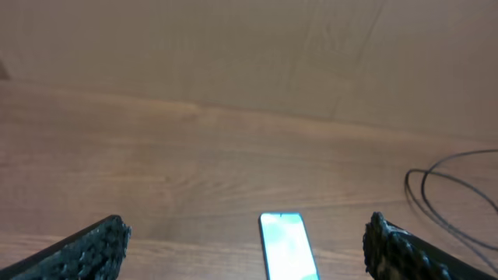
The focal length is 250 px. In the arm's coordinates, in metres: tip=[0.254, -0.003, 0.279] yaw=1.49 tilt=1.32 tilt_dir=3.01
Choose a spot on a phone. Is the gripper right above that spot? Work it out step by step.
Phone: at (291, 265)
Spot straight below the gripper: below the image
Error right in the image ≈ 0.117 m
Error up in the image ≈ 0.110 m
Image right, in the arm's axes = (cos(yaw), sin(yaw)) = (cos(1.49), sin(1.49)) = (0.081, 0.997)
Image up, in the arm's axes = (-sin(yaw), cos(yaw)) = (-0.997, 0.081)
Move = error right × image right + error up × image up = 0.117 × (0.081, 0.997) + 0.110 × (-0.997, 0.081) = (-0.100, 0.126) m
Target = tip + move = (0.254, -0.003) + (-0.100, 0.126) = (0.154, 0.123) m
Distance to move = √((-0.100)² + 0.126²) = 0.161 m
Lined up (within 0.02 m)? 0.161 ≥ 0.02, so no
